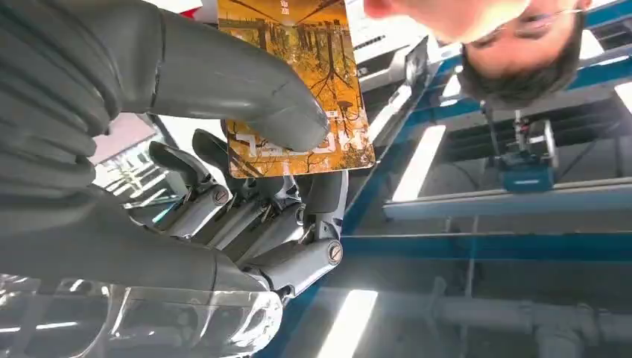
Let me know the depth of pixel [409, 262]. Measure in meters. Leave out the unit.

2.33

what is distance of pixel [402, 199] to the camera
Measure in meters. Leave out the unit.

2.70

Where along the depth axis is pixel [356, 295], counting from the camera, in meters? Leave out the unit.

2.10

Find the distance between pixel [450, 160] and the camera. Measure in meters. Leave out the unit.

3.18

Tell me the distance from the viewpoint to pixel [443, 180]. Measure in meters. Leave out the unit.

2.97

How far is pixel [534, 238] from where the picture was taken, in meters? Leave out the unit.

1.92

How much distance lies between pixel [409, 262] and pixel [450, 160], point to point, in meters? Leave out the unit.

1.33

